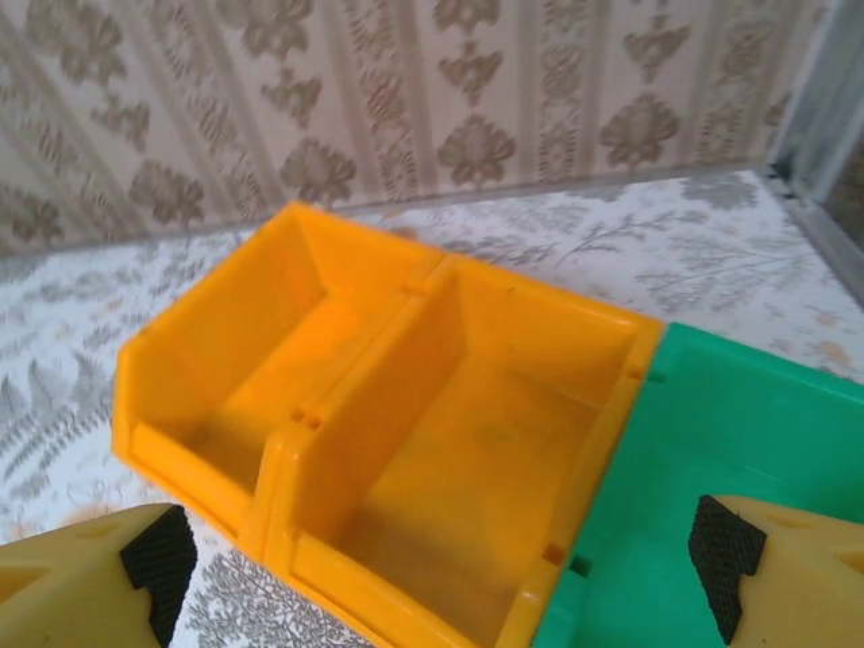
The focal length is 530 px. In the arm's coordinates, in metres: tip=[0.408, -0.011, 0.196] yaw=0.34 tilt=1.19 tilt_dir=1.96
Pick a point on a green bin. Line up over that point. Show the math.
Green bin: at (729, 432)
Spot straight below the gripper: below the image
Error right in the image ≈ 0.128 m
Error up in the image ≈ 0.099 m
Image right, in the arm's axes = (cos(yaw), sin(yaw)) = (cos(0.34), sin(0.34)) = (0.943, 0.333)
Image up, in the arm's axes = (-sin(yaw), cos(yaw)) = (-0.333, 0.943)
Move = error right × image right + error up × image up = 0.128 × (0.943, 0.333) + 0.099 × (-0.333, 0.943) = (0.088, 0.136) m
New position = tip + move = (0.408, -0.011) + (0.088, 0.136) = (0.496, 0.125) m
Length of the move = √(0.088² + 0.136²) = 0.162 m
Lined up already (within 0.02 m)? 0.162 ≥ 0.02, so no
